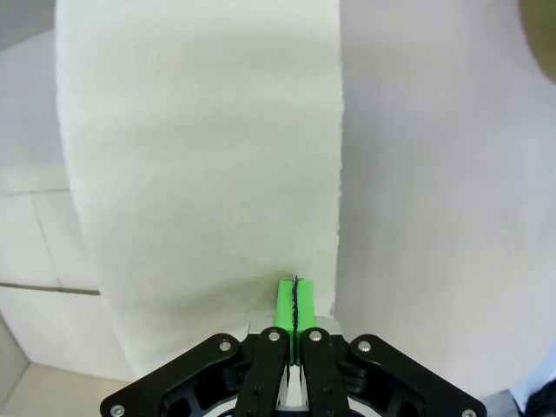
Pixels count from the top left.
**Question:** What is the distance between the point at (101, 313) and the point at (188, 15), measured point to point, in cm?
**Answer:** My estimate is 25.3 centimeters.

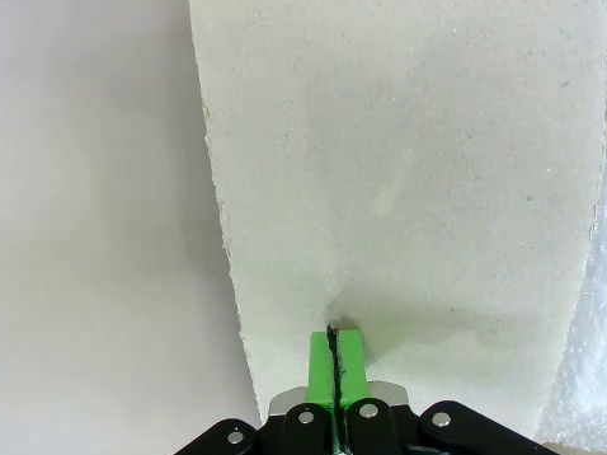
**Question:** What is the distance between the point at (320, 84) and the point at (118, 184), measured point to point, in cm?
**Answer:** My estimate is 12.6 centimeters.

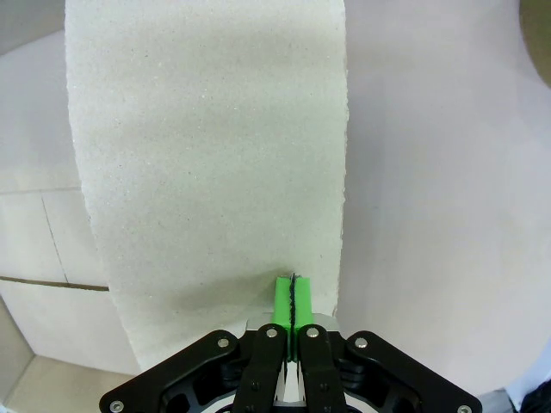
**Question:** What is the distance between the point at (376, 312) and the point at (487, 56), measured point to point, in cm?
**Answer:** My estimate is 23.2 centimeters.

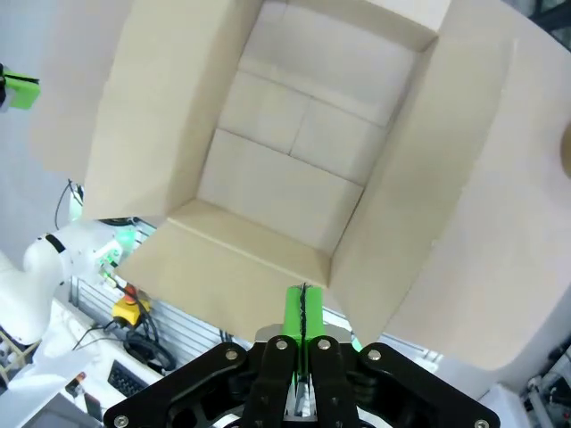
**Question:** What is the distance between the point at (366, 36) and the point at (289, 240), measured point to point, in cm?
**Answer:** My estimate is 33.4 centimeters.

